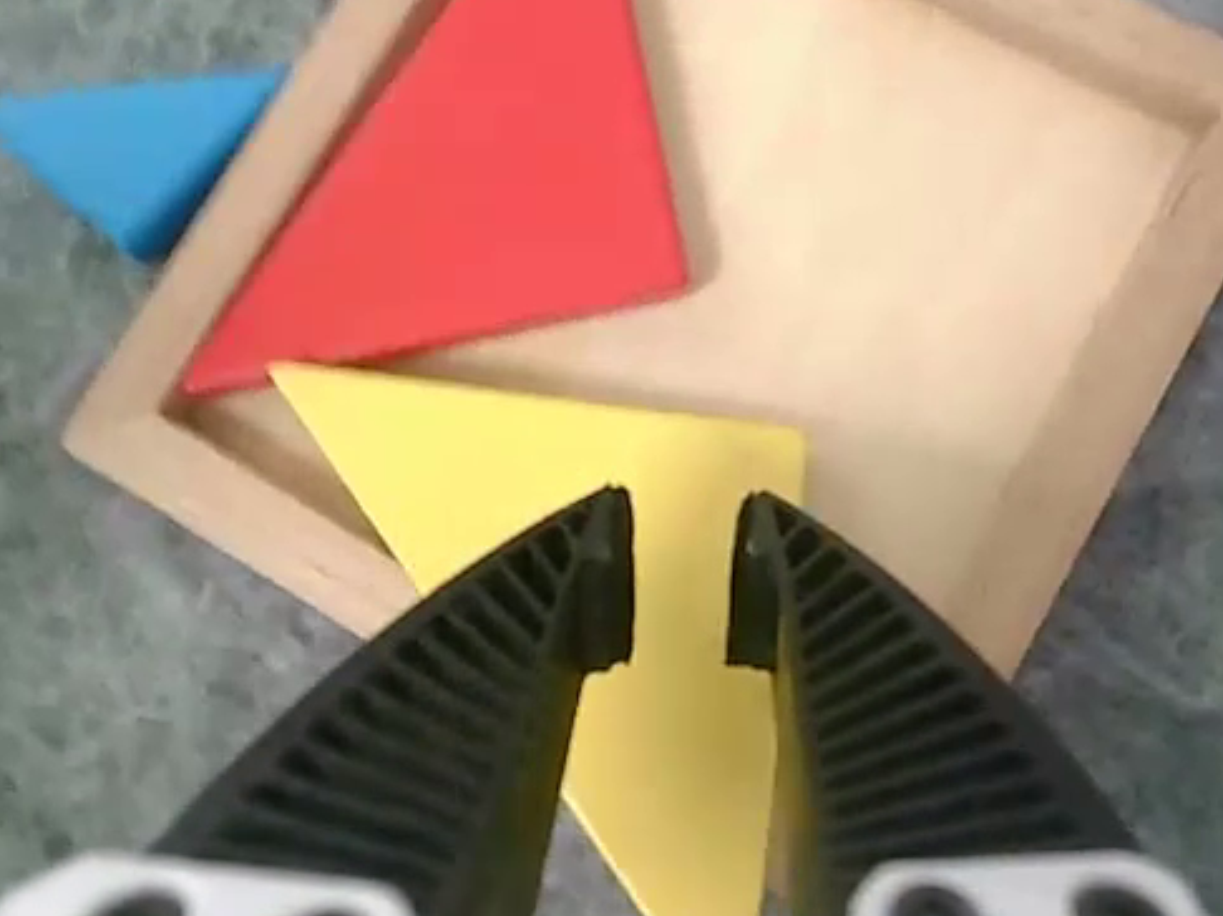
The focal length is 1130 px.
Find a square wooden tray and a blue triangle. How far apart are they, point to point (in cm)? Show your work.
Square wooden tray: at (1143, 333), depth ≈ 14.5 cm
Blue triangle: at (132, 147), depth ≈ 15.5 cm
Difference in the image plane ≈ 13.7 cm
Depth difference = 15.5 - 14.5 = 1.0 cm
Straight-line distance = √(difference in the image plane² + depth difference²) = √(13.7² + 1.0²) = 13.7 cm
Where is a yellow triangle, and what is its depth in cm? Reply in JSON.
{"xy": [499, 471], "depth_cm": 14.3}
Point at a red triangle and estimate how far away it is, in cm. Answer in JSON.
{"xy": [484, 169], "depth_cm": 15.1}
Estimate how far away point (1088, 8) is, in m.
0.152
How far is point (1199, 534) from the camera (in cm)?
14.7
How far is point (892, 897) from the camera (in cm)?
7.2
